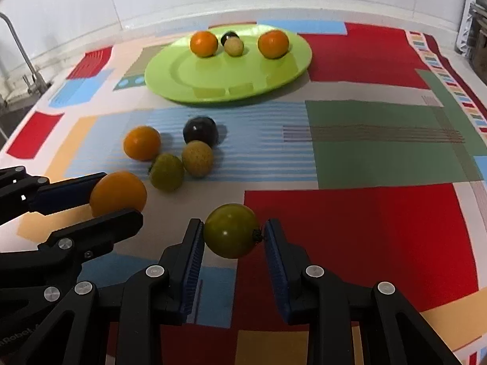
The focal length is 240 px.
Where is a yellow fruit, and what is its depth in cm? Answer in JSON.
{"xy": [196, 154], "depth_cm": 18.4}
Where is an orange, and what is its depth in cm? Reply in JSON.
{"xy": [119, 190], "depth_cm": 12.8}
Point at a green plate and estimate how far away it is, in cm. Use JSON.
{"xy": [176, 74], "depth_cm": 30.2}
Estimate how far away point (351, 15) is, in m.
0.340
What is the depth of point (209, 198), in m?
0.181
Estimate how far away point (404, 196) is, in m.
0.156
